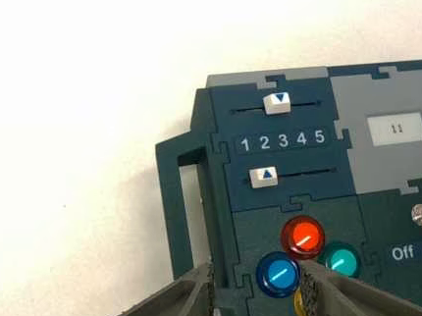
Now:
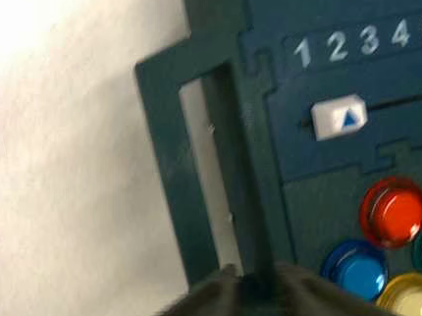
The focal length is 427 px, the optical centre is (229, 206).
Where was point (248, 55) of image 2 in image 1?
[215, 144]
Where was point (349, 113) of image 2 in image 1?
[267, 171]
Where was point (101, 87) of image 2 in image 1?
[139, 175]
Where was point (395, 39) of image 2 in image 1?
[298, 141]
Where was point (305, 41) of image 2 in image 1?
[246, 138]
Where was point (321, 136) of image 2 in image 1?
[254, 186]
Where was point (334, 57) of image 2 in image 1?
[263, 147]
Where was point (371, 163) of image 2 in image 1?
[287, 206]
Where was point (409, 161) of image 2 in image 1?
[312, 207]
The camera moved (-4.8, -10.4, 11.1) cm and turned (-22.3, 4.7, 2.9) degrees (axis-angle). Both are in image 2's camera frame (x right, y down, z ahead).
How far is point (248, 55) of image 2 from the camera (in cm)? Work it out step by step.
Match in image 1: (215, 144)
Lens distortion: small
Without the rotation = (215, 144) rotated by (22.3, -4.7, -2.9) degrees = (166, -45)
Parallax in y = -45 - 55 = -100 px
Pixels from centre = -45 - 206 = -251 px
Depth = (focal length * move down - pixels from centre * move ahead) / parallax = (427 * (-10.4) - (-251) * 11.1) / (-100) = (-4440.8 - (-2786.1)) / (-100) = -1654.7 / (-100) = 16.5 cm
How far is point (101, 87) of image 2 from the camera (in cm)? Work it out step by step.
Match in image 1: (139, 175)
Lens distortion: small
Without the rotation = (139, 175) rotated by (22.3, -4.7, -2.9) degrees = (82, -3)
Parallax in y = -3 - 87 = -90 px
Pixels from centre = -3 - 206 = -209 px
Depth = (focal length * move down - pixels from centre * move ahead) / parallax = (427 * (-10.4) - (-209) * 11.1) / (-90) = (-4440.8 - (-2319.9)) / (-90) = -2120.9 / (-90) = 23.6 cm
